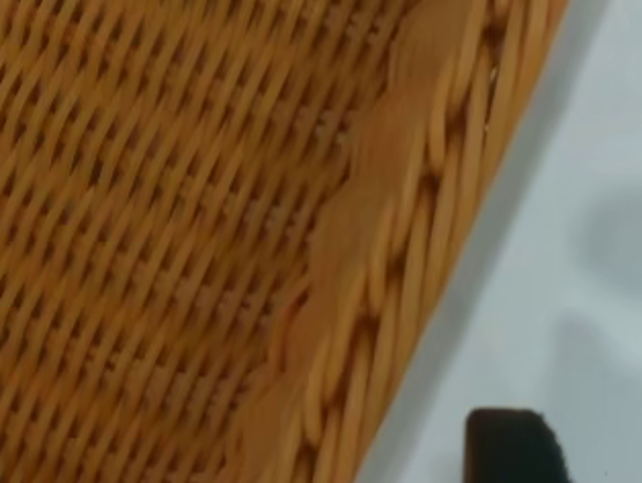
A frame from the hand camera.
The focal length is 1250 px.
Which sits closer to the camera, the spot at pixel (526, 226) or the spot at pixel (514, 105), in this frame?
the spot at pixel (514, 105)

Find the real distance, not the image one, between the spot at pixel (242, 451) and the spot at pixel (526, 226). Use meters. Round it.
~0.08 meters

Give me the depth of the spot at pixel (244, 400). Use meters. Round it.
~0.29 meters

